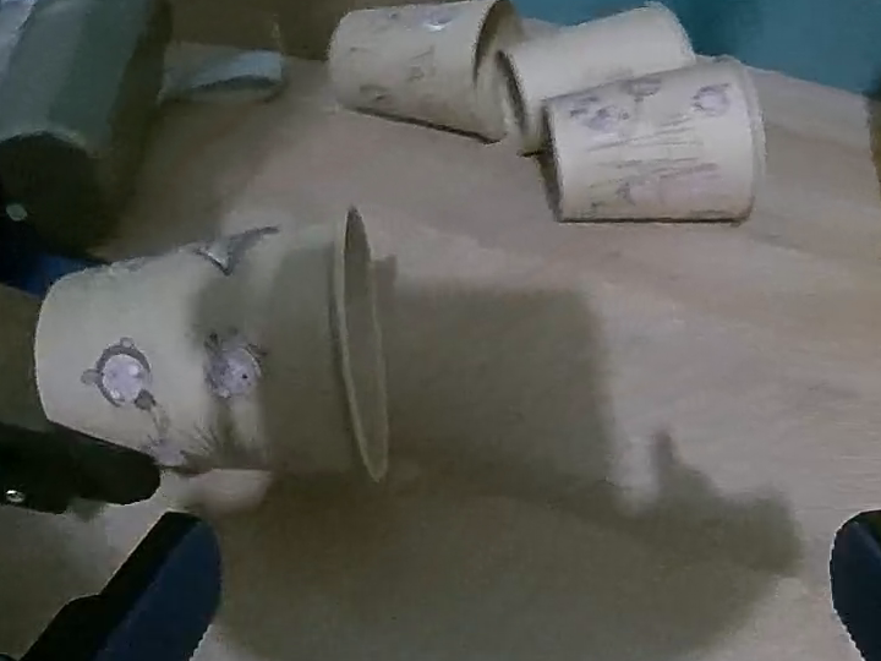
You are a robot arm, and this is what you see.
Can u tell how long the brown paper cup at (668, 146) is

8.6 cm

Width of the brown paper cup at (668, 146) greater than 10 cm?

no

Quick one: depth of the brown paper cup at (668, 146)?

28.9 cm

